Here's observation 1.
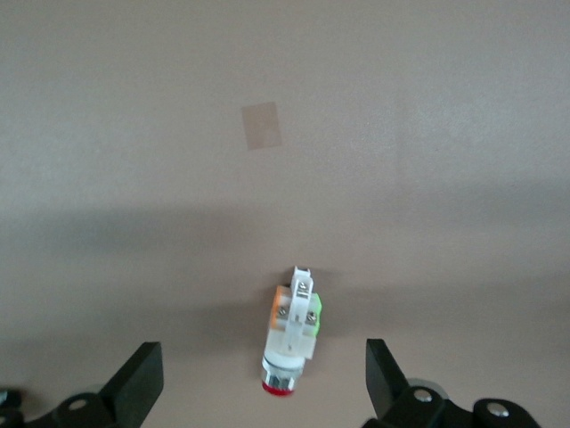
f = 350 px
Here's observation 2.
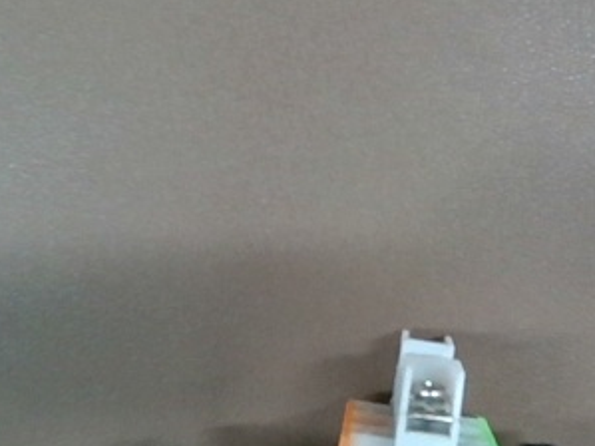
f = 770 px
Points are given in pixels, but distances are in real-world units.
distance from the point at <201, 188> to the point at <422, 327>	5.5 centimeters
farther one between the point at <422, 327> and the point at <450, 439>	the point at <422, 327>
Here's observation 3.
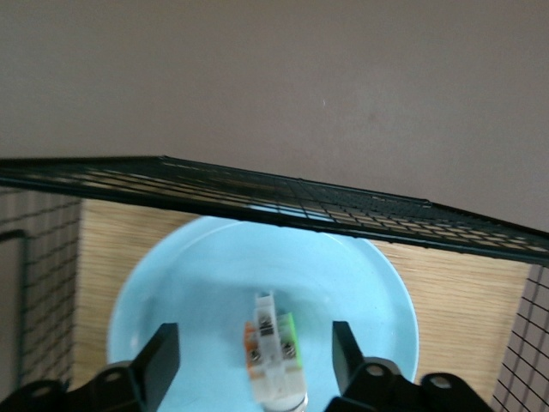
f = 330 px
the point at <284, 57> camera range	34.1 centimeters
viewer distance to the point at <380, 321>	21.5 centimeters
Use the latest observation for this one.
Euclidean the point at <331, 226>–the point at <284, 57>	27.2 centimeters
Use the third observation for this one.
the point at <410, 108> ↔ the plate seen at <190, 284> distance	29.1 centimeters
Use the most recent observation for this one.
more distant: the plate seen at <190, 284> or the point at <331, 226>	the plate seen at <190, 284>
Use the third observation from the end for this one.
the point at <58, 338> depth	24.7 centimeters
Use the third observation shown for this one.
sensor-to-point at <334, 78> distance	34.6 centimeters
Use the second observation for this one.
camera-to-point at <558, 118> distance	15.7 centimeters
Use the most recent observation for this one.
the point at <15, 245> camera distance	36.8 centimeters
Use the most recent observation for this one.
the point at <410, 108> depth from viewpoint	35.4 centimeters
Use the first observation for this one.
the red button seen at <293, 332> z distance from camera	22.0 centimeters
